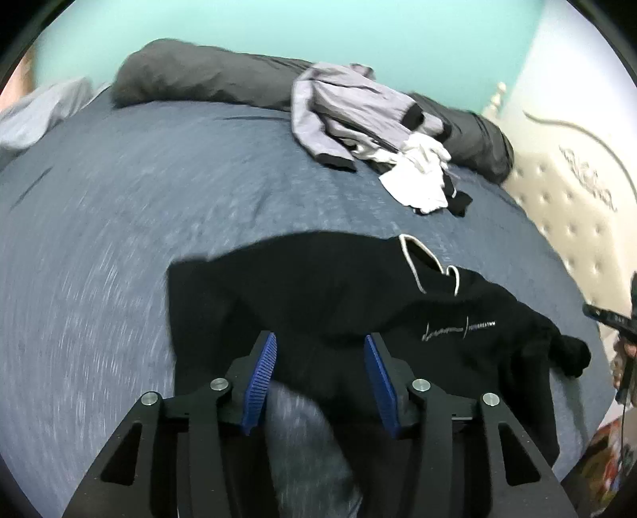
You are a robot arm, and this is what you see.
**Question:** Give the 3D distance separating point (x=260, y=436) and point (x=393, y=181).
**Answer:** It comes to 0.526 m.

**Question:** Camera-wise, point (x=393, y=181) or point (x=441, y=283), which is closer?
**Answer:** Point (x=441, y=283), it seems.

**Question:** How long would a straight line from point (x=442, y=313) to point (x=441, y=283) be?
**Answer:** My estimate is 0.051 m.

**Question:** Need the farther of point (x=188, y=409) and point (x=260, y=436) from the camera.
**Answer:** Farther: point (x=260, y=436)

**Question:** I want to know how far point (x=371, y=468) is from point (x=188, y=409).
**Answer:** It's about 0.177 m.

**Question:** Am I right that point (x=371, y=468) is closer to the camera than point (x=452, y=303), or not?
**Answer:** yes

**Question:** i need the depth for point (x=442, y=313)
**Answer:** Maybe 0.257 m.

